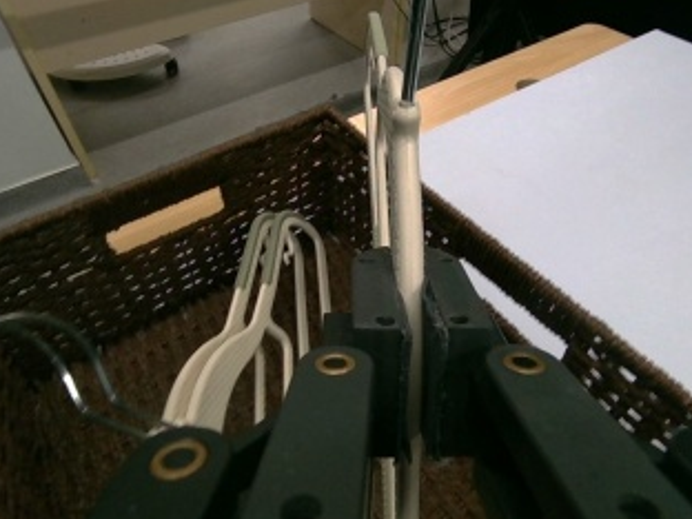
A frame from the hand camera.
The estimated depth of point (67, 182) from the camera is 137 cm.
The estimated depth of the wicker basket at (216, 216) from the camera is 34 cm.
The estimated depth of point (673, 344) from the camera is 35 cm.
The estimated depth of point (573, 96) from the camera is 58 cm.
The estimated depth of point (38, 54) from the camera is 118 cm.
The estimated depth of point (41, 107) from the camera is 121 cm.
